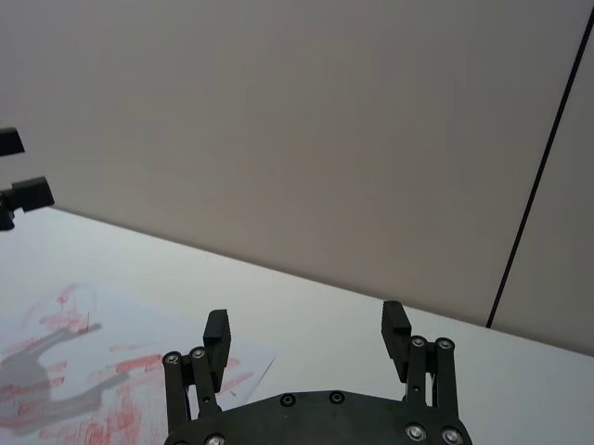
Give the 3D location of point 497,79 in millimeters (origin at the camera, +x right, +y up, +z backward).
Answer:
(173, 124, -311)

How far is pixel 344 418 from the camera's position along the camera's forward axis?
10.2cm

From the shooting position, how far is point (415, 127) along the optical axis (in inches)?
14.00

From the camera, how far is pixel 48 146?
59.4 cm

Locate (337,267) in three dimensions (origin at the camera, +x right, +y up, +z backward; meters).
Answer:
(0.053, -0.057, -0.463)

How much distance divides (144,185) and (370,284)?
35.6cm

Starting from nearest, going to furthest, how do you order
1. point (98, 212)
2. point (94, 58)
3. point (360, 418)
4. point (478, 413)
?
point (360, 418) → point (478, 413) → point (94, 58) → point (98, 212)

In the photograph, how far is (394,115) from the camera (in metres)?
0.359

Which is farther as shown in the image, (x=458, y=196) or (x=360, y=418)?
(x=458, y=196)

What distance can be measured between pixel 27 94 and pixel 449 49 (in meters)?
0.604

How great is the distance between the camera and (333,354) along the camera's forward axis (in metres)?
0.373

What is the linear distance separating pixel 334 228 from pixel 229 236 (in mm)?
159

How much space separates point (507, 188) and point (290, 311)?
261 mm

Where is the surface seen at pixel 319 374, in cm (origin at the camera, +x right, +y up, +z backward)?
(2.4, -14.6, -35.1)

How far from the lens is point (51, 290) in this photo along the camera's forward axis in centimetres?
44.0

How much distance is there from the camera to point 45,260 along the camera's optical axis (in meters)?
0.496

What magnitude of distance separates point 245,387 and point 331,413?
25.5cm

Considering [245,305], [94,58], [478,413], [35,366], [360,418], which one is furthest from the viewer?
[94,58]

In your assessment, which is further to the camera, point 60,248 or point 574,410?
point 60,248

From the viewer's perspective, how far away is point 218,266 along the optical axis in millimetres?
506

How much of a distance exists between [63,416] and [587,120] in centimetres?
49.2

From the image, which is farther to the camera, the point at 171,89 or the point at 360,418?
the point at 171,89

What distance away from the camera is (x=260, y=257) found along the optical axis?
508mm
